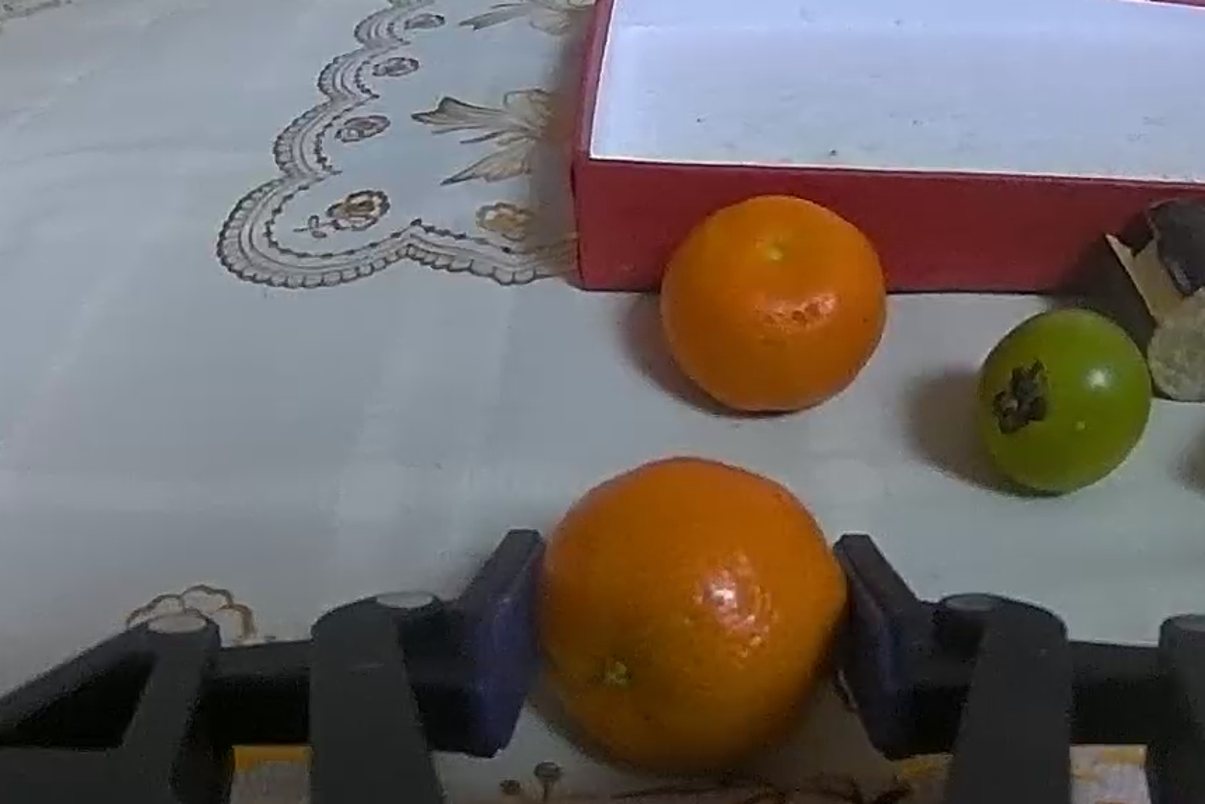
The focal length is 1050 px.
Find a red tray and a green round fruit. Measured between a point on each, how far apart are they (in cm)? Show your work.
Red tray: at (1075, 231), depth ≈ 23.3 cm
Green round fruit: at (1064, 399), depth ≈ 17.6 cm
Difference in the image plane ≈ 4.1 cm
Depth difference = 23.3 - 17.6 = 5.7 cm
Distance = √(difference in the image plane² + depth difference²) = √(4.1² + 5.7²) = 7.0 cm
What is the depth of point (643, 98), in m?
0.333
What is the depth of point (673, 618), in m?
0.120
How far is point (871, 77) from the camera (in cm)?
34.6
